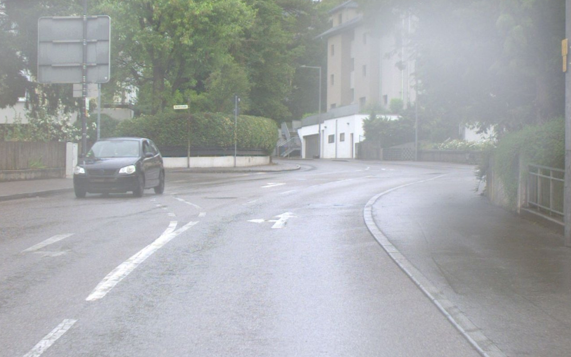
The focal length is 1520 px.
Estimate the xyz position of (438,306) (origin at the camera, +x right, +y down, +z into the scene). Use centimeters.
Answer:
(134, 112, 1343)

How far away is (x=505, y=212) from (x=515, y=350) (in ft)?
57.5

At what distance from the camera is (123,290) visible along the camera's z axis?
47.9 feet

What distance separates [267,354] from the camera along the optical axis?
10595mm

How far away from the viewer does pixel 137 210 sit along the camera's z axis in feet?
96.6

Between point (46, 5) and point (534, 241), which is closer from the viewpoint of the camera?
point (534, 241)

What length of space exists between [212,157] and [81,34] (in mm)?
18658

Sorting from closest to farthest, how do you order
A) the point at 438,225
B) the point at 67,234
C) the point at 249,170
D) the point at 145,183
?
the point at 67,234 < the point at 438,225 < the point at 145,183 < the point at 249,170

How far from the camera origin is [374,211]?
95.3 feet

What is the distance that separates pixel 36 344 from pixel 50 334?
393 mm

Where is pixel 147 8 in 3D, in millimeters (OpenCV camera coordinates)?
(-6110, -7453, 67180)

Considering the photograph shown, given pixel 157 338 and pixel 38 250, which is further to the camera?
pixel 38 250

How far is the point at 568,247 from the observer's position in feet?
65.9

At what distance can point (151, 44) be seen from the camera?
67.4m

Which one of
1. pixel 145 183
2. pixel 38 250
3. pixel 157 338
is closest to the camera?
pixel 157 338

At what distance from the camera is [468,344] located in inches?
437

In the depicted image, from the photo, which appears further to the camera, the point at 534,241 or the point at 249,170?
the point at 249,170

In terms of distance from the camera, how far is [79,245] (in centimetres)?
2038

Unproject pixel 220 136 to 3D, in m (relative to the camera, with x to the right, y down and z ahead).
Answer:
(-2.86, -1.82, 66.54)

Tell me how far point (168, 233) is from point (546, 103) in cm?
1091

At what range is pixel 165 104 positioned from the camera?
68.3 meters

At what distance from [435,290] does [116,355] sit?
15.3 ft

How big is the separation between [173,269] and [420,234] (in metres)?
6.15
